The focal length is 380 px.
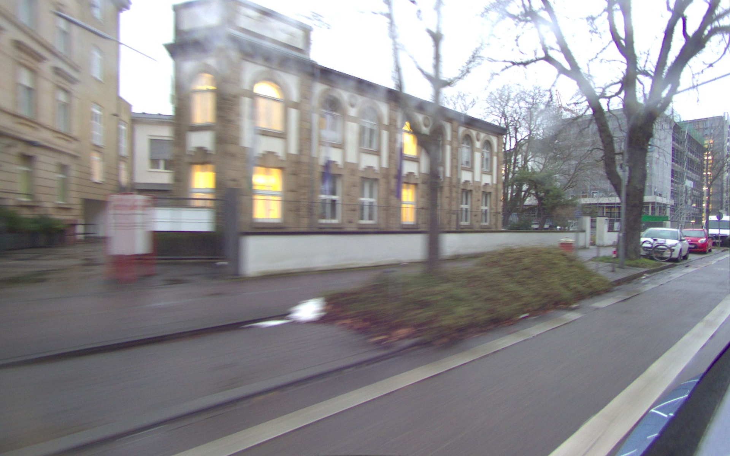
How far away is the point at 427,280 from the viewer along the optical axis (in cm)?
658

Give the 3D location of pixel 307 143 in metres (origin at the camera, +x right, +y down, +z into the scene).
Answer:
(-2.30, -3.42, 16.65)

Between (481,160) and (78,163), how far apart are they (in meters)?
24.6

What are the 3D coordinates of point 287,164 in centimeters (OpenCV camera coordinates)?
(-310, -243, 1610)

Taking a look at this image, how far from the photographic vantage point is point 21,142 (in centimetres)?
1664

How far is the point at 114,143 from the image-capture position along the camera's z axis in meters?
26.1

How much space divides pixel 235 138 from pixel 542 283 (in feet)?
38.2

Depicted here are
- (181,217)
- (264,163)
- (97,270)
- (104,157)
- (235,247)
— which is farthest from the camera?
(104,157)

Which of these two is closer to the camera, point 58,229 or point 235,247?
point 235,247

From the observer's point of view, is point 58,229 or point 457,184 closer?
point 58,229

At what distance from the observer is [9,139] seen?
1588 cm

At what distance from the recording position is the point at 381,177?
19692 millimetres

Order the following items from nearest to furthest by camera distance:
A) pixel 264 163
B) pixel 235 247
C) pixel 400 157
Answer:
pixel 235 247 < pixel 400 157 < pixel 264 163

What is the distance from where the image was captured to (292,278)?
8884mm

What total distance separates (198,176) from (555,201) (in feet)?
85.4

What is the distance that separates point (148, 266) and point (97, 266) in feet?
4.11

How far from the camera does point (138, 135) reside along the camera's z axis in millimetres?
29390

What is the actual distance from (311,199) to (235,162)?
3.67 m

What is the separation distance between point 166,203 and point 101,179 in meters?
17.4

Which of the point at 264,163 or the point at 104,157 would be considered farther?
the point at 104,157

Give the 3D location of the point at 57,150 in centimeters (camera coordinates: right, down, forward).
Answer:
(-1555, -361, 1943)

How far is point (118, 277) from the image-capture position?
818cm

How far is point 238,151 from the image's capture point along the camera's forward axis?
14.6 meters
